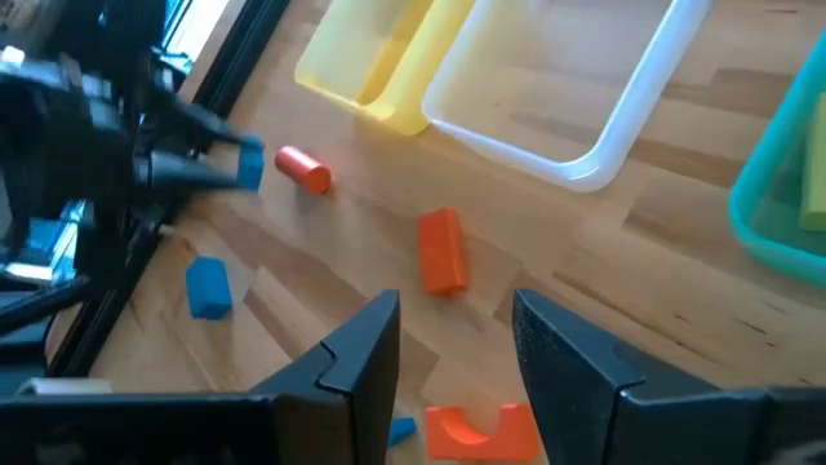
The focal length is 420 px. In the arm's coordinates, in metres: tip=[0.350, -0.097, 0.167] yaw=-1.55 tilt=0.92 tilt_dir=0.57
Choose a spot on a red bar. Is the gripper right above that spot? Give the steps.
Red bar: pixel (443, 251)
Going straight down, the gripper lands at: (607, 358)
Error right in the picture ~ -0.097 m
Error up in the picture ~ 0.079 m
Picture right, in the arm's axes = (cos(yaw), sin(yaw)) = (cos(-1.55), sin(-1.55)) = (0.021, -1.000)
Picture up, in the arm's axes = (-sin(yaw), cos(yaw)) = (1.000, 0.021)
Move = error right * picture right + error up * picture up = -0.097 * (0.021, -1.000) + 0.079 * (1.000, 0.021) = (0.077, 0.099) m
Goal = tip + move = (0.350, -0.097) + (0.077, 0.099) = (0.427, 0.002) m
Length of the move = sqrt(0.077**2 + 0.099**2) = 0.125 m
Lined up (within 0.02 m)? 0.125 >= 0.02, so no
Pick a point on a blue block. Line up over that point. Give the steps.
Blue block: pixel (249, 165)
Going straight down, the gripper lands at: (607, 358)
Error right in the picture ~ -0.210 m
Error up in the picture ~ 0.142 m
Picture right, in the arm's axes = (cos(yaw), sin(yaw)) = (cos(-1.55), sin(-1.55)) = (0.021, -1.000)
Picture up, in the arm's axes = (-sin(yaw), cos(yaw)) = (1.000, 0.021)
Move = error right * picture right + error up * picture up = -0.210 * (0.021, -1.000) + 0.142 * (1.000, 0.021) = (0.138, 0.213) m
Goal = tip + move = (0.350, -0.097) + (0.138, 0.213) = (0.488, 0.116) m
Length of the move = sqrt(0.138**2 + 0.213**2) = 0.254 m
Lined up to begin with (within 0.02 m)? 0.254 >= 0.02, so no
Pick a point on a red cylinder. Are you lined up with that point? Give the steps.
Red cylinder: pixel (301, 168)
Going straight down, the gripper lands at: (607, 358)
Error right in the picture ~ -0.240 m
Error up in the picture ~ 0.186 m
Picture right, in the arm's axes = (cos(yaw), sin(yaw)) = (cos(-1.55), sin(-1.55)) = (0.021, -1.000)
Picture up, in the arm's axes = (-sin(yaw), cos(yaw)) = (1.000, 0.021)
Move = error right * picture right + error up * picture up = -0.240 * (0.021, -1.000) + 0.186 * (1.000, 0.021) = (0.181, 0.244) m
Goal = tip + move = (0.350, -0.097) + (0.181, 0.244) = (0.531, 0.147) m
Length of the move = sqrt(0.181**2 + 0.244**2) = 0.304 m
Lined up (within 0.02 m)? 0.304 >= 0.02, so no
